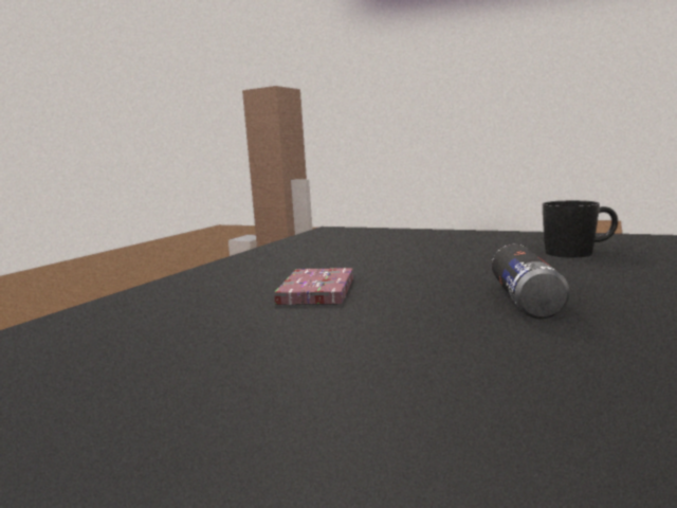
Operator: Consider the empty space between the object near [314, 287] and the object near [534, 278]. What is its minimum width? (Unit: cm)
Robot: 18.3
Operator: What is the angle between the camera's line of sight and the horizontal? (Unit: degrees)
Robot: 12
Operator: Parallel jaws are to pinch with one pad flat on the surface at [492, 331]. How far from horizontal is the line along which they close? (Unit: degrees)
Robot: 90
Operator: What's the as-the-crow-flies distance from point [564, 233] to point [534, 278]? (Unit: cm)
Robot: 29.4
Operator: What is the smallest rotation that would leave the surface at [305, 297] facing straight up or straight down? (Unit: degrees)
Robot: 90
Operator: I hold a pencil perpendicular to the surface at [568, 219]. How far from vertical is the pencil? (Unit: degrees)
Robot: 86
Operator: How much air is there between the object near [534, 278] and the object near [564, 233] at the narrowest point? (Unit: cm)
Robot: 16.0
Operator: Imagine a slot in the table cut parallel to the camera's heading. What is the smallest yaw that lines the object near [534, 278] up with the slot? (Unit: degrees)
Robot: 7
